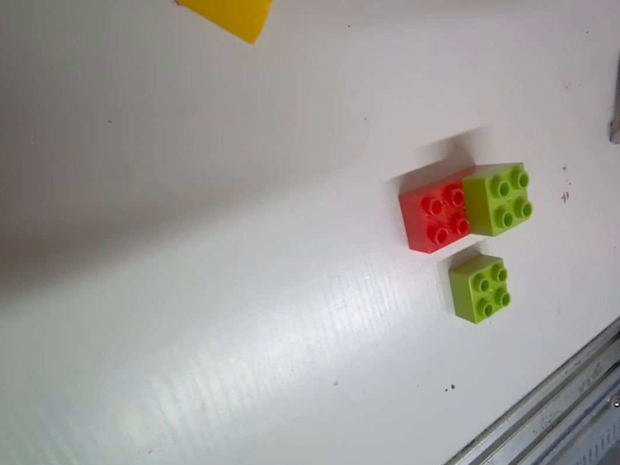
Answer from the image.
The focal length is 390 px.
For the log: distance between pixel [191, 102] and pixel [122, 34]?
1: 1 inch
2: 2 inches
1
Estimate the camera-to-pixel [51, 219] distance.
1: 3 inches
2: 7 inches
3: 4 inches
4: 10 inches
2
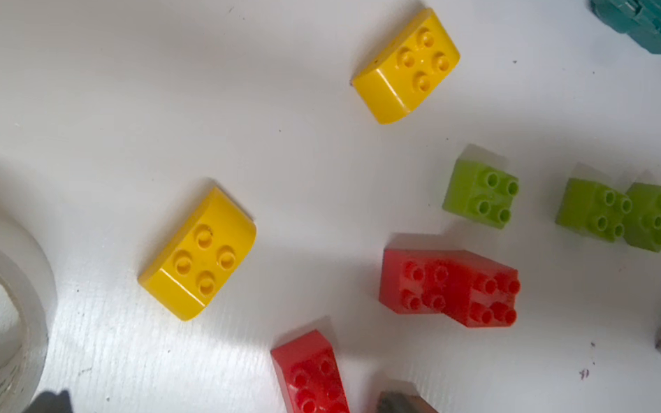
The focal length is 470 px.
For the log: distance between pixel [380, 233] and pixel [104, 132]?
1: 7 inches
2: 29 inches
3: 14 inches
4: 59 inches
1
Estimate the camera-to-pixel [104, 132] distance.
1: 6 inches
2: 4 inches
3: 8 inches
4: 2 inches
3
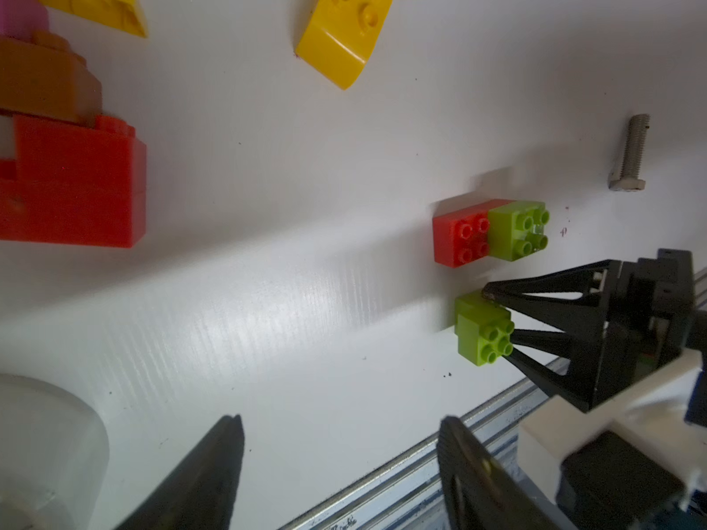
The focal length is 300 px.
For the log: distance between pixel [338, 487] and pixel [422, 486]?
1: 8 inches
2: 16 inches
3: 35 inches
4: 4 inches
4
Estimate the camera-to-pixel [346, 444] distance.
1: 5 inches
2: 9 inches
2
